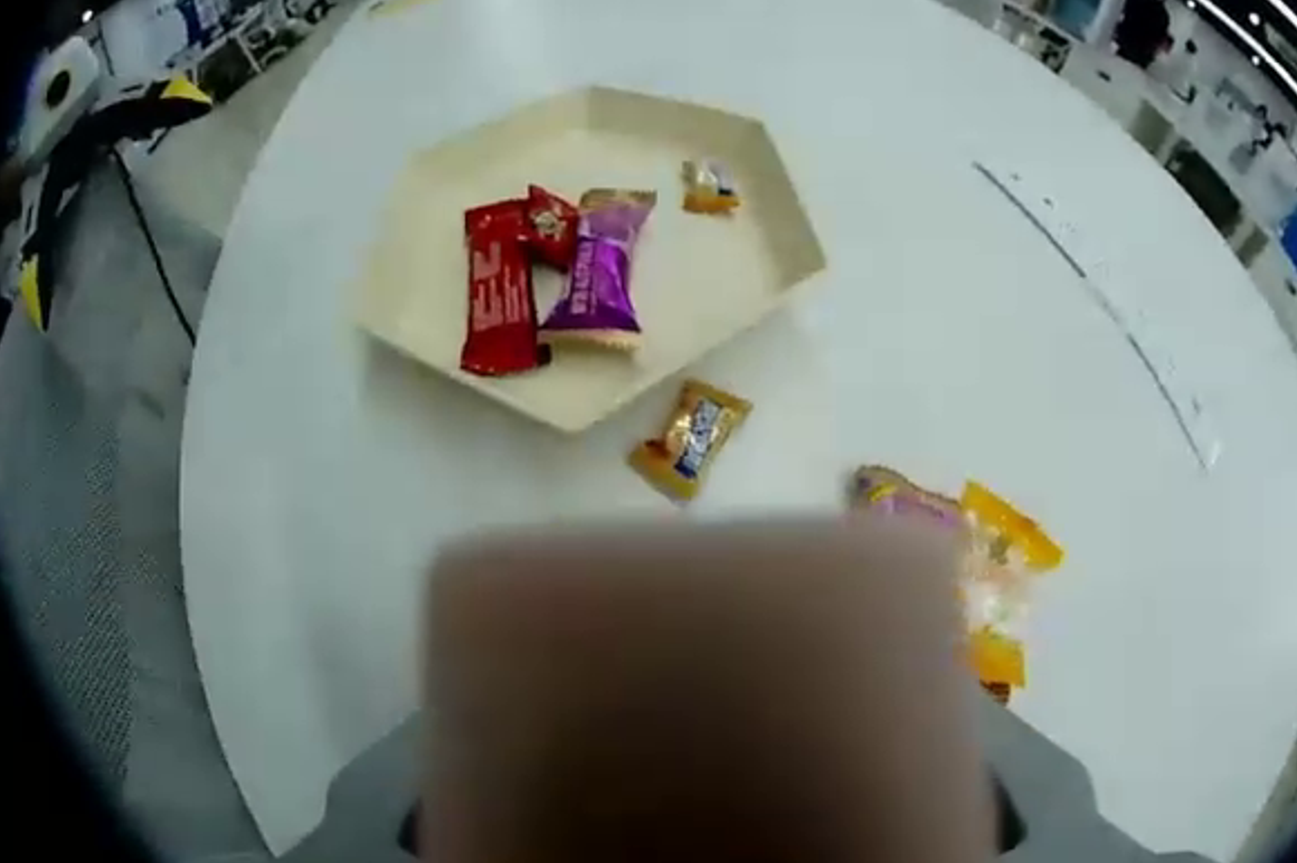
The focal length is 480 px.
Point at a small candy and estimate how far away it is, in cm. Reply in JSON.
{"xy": [676, 461], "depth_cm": 15.9}
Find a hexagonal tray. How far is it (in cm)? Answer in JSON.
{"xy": [709, 273], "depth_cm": 20.2}
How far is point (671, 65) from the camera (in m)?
0.33
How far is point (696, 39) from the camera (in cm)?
36.7
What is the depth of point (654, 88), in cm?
30.3
